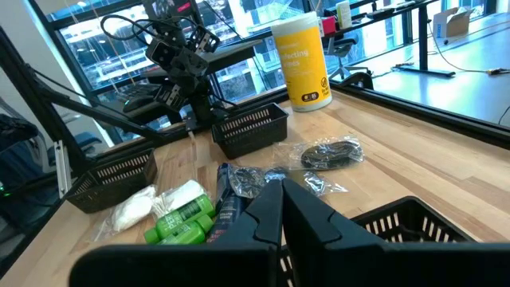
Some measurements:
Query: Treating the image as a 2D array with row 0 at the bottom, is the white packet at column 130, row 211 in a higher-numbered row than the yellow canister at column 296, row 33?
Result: No.
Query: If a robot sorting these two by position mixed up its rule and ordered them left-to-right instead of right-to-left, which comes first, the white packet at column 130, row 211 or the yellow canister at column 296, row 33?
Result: The white packet.
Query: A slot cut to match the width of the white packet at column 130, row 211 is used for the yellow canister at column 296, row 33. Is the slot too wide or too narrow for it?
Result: Too narrow.
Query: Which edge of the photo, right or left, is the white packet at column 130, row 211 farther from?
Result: Right.
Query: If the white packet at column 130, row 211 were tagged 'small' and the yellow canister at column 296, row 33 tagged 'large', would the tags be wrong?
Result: No.
